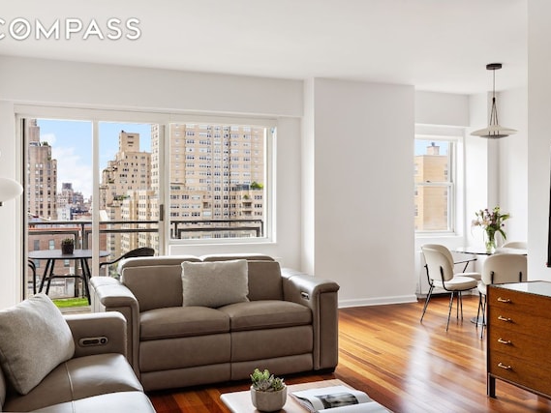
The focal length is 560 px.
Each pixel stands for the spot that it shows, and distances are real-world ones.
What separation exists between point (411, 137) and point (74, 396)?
5471 millimetres

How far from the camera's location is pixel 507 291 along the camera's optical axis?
3.50 metres

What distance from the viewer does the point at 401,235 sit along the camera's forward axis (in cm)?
692

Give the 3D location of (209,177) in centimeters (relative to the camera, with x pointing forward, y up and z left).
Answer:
(647, 34, 76)

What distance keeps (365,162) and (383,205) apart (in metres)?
0.59

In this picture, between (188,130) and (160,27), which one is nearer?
(160,27)

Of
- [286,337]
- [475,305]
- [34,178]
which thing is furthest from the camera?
[475,305]

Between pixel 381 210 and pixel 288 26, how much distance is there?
9.67ft

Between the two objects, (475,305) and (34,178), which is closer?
(34,178)

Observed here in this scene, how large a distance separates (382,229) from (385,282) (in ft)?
2.18

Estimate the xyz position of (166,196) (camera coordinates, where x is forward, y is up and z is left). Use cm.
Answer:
(623, 11, 122)

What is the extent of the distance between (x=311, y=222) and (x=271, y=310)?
255 cm

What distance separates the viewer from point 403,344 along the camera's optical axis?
4.96 meters

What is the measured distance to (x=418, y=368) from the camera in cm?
426

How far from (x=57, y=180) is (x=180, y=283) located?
7.38ft

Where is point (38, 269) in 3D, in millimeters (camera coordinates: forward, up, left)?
(5717, -646, 2433)

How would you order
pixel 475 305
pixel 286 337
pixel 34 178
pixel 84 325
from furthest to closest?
pixel 475 305
pixel 34 178
pixel 286 337
pixel 84 325

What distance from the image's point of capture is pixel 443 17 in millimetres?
4372

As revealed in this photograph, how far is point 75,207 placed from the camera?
5857 mm

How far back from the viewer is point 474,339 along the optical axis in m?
5.17

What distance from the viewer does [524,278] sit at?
5.07 m

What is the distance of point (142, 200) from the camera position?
20.1 ft

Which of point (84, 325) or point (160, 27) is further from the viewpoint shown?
point (160, 27)
